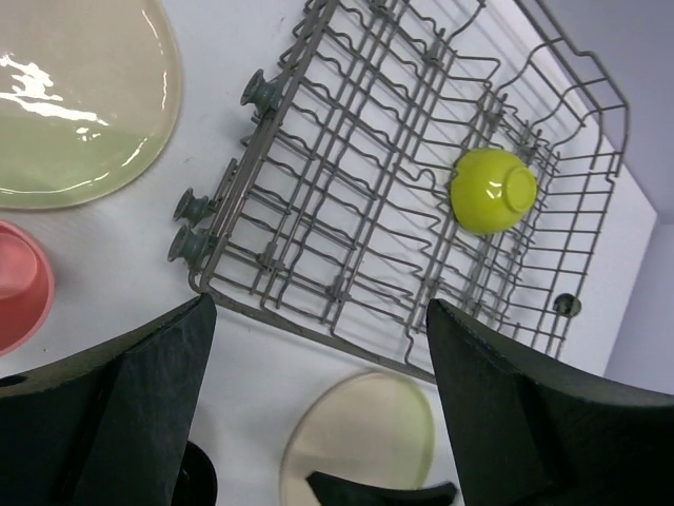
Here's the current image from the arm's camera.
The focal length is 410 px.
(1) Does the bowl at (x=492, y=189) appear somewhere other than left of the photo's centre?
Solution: Yes
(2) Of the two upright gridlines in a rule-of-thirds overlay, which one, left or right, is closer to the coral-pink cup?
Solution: Left
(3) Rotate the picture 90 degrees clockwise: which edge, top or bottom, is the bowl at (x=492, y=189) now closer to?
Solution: Bottom
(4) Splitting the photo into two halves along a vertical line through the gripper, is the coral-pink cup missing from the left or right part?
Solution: Right
